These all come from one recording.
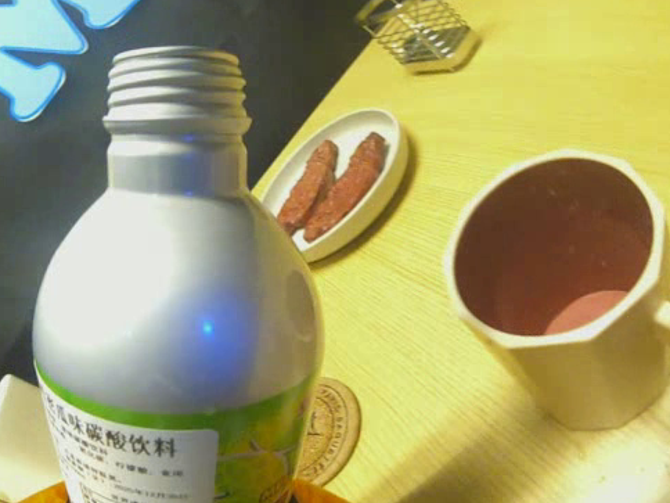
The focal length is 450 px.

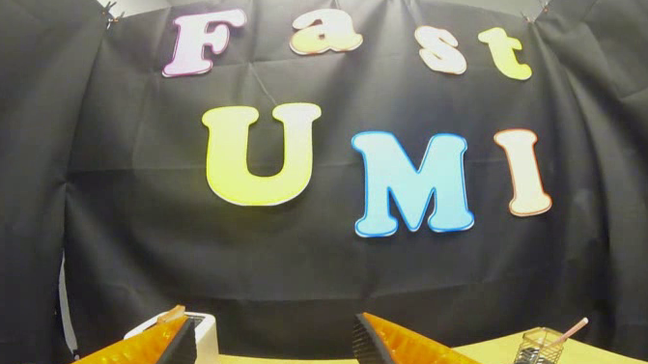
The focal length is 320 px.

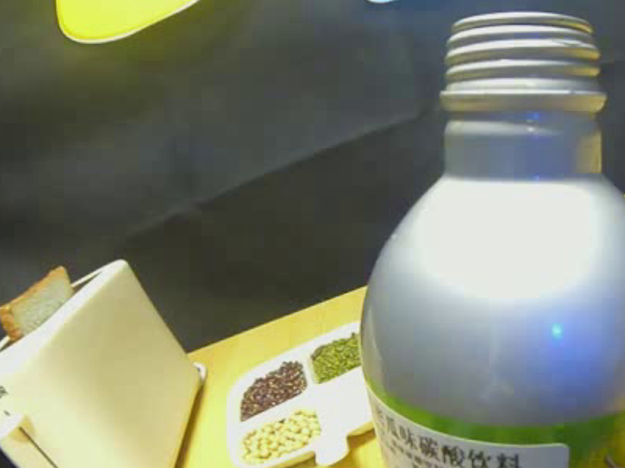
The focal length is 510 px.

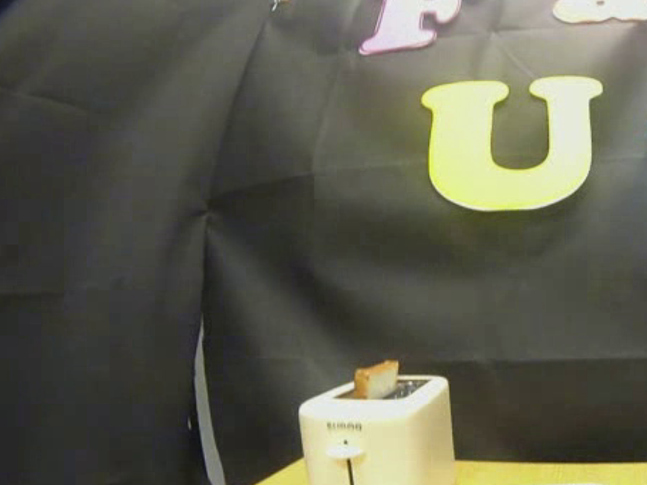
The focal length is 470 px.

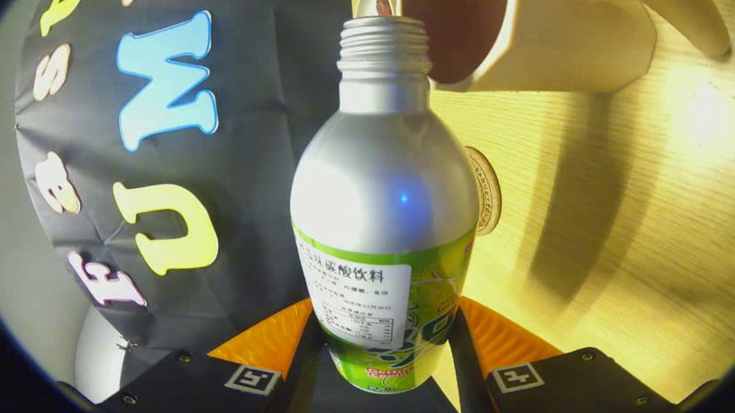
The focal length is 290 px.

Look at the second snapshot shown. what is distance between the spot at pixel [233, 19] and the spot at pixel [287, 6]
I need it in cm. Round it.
around 19 cm
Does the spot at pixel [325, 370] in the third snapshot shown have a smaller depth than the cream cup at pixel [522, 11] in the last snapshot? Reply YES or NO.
NO
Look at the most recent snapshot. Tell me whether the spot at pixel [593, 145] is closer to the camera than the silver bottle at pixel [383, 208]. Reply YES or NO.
NO
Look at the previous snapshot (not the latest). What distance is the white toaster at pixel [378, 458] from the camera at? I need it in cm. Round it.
around 34 cm
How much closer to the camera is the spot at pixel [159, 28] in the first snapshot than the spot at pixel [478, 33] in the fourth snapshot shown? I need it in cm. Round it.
22 cm
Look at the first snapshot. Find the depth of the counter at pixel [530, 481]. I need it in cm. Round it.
around 19 cm
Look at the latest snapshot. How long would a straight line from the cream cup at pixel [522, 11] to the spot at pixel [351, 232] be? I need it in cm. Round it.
around 9 cm
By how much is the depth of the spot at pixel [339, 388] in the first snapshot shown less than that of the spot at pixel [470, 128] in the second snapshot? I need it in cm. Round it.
52 cm
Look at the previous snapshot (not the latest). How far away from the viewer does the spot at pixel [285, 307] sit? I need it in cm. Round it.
around 77 cm
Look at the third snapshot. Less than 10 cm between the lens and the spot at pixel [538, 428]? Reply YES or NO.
YES
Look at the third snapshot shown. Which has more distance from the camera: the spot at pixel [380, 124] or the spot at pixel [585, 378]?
the spot at pixel [380, 124]
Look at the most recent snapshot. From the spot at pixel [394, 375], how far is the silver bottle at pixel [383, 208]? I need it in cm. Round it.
around 10 cm
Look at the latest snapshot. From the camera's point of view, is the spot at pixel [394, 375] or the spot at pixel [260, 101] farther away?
the spot at pixel [260, 101]
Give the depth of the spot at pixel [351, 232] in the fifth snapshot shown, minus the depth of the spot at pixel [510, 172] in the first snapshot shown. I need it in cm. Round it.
-10 cm
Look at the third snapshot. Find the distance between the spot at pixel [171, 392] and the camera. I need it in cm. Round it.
around 40 cm
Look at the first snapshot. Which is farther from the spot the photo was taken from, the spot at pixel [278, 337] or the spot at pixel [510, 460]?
the spot at pixel [510, 460]
